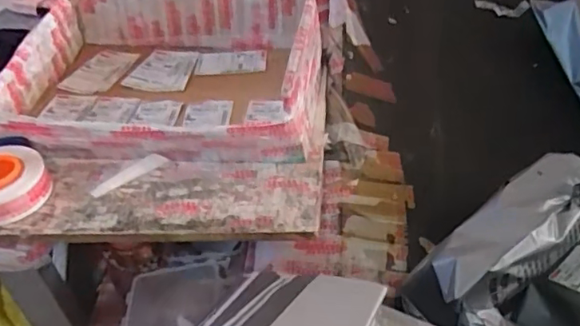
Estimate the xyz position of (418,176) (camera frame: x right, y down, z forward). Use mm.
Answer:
(221, 24, 964)

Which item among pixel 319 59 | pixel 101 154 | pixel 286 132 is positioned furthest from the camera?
pixel 319 59

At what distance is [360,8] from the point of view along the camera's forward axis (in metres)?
1.08

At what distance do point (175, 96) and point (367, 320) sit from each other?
0.60 meters

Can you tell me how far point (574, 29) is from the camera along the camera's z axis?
107.3 centimetres

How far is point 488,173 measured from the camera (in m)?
0.95

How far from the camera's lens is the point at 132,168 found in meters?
0.87

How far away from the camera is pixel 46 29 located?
3.465ft

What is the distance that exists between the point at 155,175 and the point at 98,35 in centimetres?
39.4

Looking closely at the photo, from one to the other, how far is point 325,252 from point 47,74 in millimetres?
577

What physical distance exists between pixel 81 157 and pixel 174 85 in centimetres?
20.5

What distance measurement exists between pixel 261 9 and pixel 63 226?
0.51 meters

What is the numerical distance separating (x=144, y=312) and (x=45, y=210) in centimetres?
32.1

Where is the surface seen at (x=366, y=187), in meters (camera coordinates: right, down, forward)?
(0.127, 0.040, 0.933)

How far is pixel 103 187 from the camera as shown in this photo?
861 mm

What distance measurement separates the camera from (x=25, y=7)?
120.8 centimetres

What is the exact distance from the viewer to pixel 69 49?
1.09 m

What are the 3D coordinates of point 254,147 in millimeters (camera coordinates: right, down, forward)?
(-51, -22, 850)

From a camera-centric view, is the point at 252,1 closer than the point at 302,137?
No

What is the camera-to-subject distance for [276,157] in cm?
86.6

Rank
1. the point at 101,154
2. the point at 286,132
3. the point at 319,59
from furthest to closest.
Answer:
the point at 319,59
the point at 101,154
the point at 286,132

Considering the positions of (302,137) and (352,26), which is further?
(352,26)
